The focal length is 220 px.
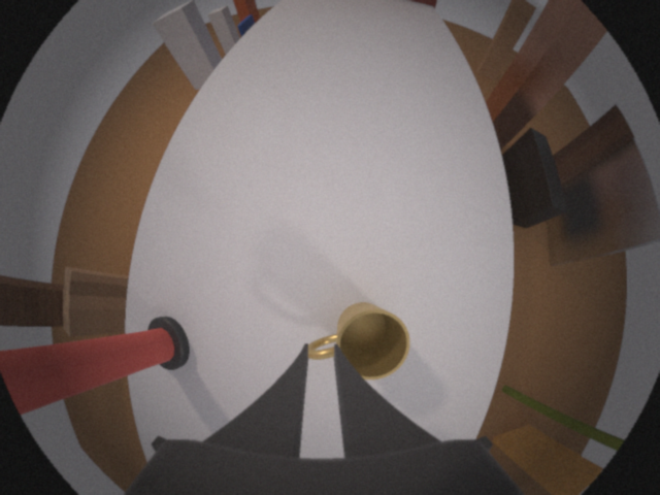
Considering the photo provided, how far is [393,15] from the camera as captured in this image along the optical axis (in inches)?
16.89

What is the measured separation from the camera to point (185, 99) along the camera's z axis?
5.315ft

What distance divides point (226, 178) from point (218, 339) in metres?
0.251

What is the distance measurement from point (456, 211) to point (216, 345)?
0.412 m

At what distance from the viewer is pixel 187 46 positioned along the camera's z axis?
3.467ft

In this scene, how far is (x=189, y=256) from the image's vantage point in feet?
0.975

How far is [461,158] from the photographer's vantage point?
309mm

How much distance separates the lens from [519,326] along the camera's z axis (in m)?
1.090

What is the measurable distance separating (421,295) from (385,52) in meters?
0.551

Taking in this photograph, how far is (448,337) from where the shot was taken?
259 millimetres

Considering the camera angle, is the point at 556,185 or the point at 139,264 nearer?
the point at 139,264

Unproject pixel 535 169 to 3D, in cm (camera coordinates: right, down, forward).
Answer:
(136.4, -51.6, 92.8)

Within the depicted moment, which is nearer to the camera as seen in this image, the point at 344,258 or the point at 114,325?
the point at 344,258

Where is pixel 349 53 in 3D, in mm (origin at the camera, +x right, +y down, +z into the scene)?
(45, -460, 373)

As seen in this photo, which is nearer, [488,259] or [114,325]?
[488,259]

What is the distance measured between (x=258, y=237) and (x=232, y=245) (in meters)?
0.042

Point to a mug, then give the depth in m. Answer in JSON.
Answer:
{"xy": [367, 340], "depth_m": 0.262}

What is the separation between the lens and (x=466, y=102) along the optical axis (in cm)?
33.5
